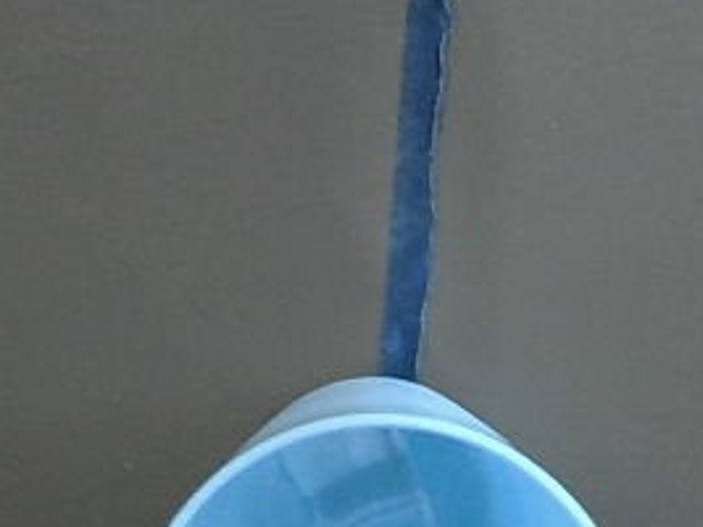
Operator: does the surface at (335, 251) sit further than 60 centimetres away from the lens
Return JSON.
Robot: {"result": false}
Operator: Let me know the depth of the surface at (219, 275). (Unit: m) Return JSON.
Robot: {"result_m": 0.266}
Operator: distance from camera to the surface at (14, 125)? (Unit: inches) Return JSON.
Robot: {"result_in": 10.3}
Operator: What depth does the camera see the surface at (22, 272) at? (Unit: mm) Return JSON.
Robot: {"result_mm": 266}
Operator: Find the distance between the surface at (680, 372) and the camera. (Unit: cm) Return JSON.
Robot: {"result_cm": 26.9}
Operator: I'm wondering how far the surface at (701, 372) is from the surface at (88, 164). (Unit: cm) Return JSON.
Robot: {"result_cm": 14.1}
